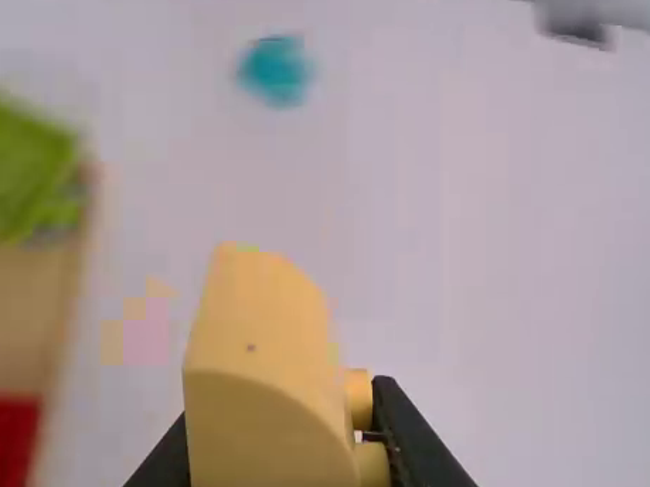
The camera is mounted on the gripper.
* **the pale yellow block located at <261, 404> z distance from camera:** 0.07 meters
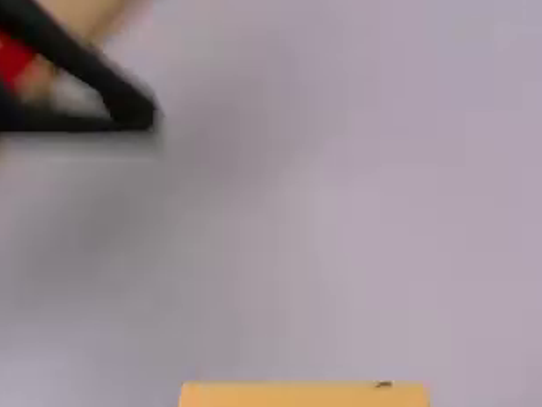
* **the point at <352, 162> z distance from camera:** 0.28 meters
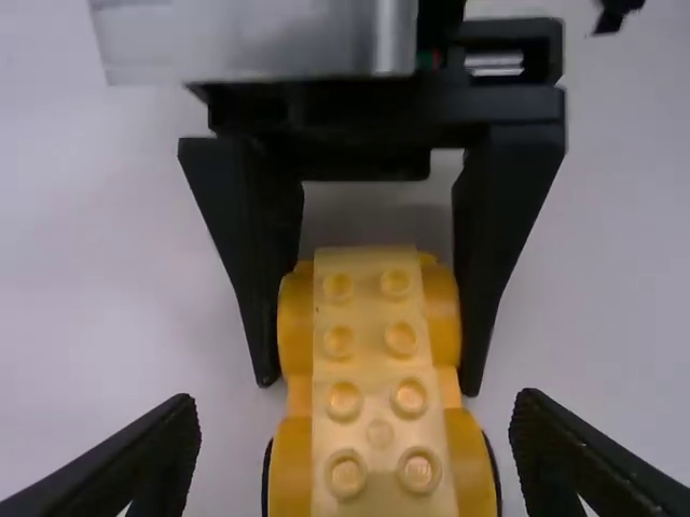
* **the point at <613, 435> z distance from camera:** 0.13 meters
